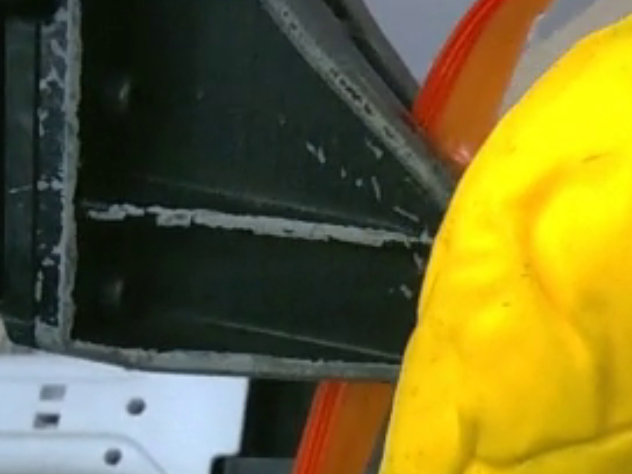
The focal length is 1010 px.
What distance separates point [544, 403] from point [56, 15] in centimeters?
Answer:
8.6 cm
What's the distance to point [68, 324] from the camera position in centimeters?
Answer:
15.8 cm
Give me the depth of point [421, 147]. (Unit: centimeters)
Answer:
15.1 cm
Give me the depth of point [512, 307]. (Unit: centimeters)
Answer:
9.9 cm
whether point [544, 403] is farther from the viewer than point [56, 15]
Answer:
no
